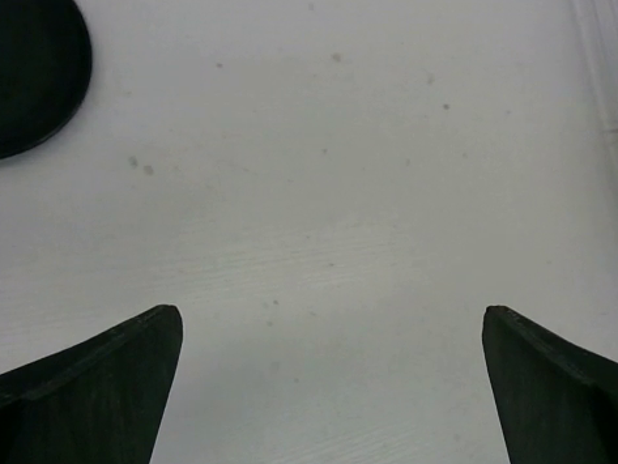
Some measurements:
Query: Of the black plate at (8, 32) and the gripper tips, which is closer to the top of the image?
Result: the black plate at (8, 32)
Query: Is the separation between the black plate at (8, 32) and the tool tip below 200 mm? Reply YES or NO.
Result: NO
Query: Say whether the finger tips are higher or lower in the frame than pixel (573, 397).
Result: higher
